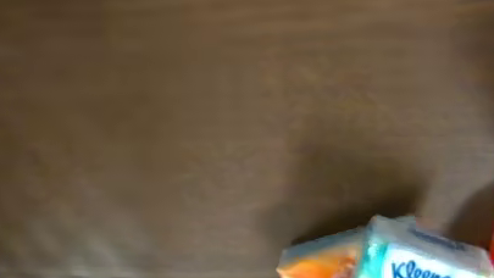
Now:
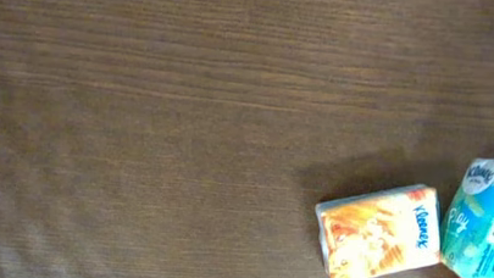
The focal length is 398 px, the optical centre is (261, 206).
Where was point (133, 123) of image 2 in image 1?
[37, 88]
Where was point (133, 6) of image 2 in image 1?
out of view
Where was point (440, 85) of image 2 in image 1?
out of view
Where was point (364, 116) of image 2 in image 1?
[292, 30]
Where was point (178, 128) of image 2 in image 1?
[80, 86]
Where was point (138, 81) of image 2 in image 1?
[28, 37]
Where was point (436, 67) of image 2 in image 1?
out of view
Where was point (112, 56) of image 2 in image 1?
out of view
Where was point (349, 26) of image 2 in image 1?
out of view
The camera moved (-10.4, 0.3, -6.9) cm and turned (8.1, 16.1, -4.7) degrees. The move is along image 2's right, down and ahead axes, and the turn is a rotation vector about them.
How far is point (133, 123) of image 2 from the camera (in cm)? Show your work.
Same point in image 1: (37, 88)
Lens distortion: small
Without the rotation = (37, 88) rotated by (-8.1, -16.1, 4.7) degrees = (-118, 101)
Disparity in x = -118 − 133 = -251 px
Pixels from centre = -118 − 261 = -379 px
Depth = (focal length × move right − pixels from centre × move ahead) / disparity = (398 × (-10.4) − (-379) × (-6.9)) / (-251) = (-4139.2 − 2615.1) / (-251) = -6754.3 / (-251) = 26.9 cm
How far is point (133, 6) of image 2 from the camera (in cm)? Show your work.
Same point in image 1: out of view, so can't triangulate
Depth ≈ 25.4 cm
